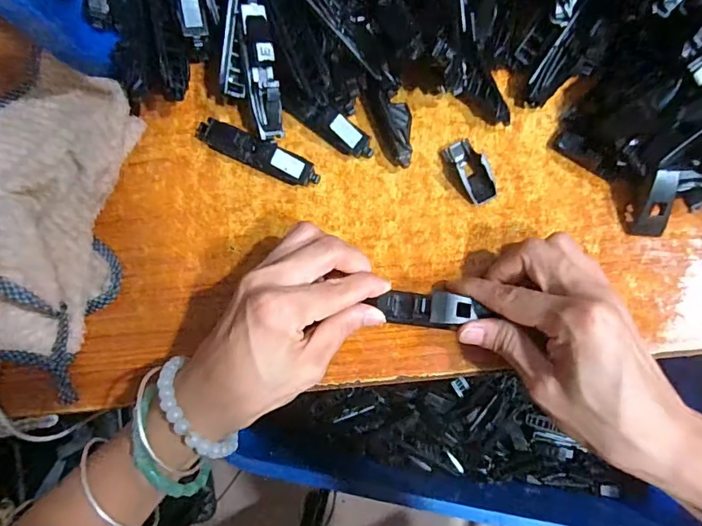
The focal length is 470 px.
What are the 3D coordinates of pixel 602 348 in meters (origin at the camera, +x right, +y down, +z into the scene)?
(0.113, 0.039, 0.211)

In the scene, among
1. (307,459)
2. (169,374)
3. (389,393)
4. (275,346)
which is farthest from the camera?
(389,393)

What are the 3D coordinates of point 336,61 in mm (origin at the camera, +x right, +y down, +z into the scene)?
(-9, -118, 273)

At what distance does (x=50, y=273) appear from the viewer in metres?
0.276

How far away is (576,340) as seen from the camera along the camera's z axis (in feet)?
0.703

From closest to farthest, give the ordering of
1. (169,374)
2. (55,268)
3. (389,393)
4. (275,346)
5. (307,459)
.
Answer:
(275,346) < (169,374) < (55,268) < (307,459) < (389,393)

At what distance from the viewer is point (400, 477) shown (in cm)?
61.0

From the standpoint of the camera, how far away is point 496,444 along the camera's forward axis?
0.640 meters

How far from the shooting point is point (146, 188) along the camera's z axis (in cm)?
31.1

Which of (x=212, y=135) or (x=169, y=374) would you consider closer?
(x=169, y=374)

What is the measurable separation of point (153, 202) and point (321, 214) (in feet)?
0.367

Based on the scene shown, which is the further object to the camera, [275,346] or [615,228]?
[615,228]

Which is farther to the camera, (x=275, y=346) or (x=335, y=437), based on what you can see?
(x=335, y=437)

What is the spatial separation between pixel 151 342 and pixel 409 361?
163mm

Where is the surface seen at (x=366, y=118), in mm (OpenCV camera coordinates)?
(10, -94, 305)

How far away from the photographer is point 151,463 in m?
0.229

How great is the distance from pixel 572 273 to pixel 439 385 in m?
0.459

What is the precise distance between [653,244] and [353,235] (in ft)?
0.591

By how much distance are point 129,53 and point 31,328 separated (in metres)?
0.176

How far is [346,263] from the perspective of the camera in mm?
255

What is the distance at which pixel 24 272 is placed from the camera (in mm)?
264

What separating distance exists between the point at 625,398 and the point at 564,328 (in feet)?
0.128

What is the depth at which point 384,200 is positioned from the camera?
0.975 feet
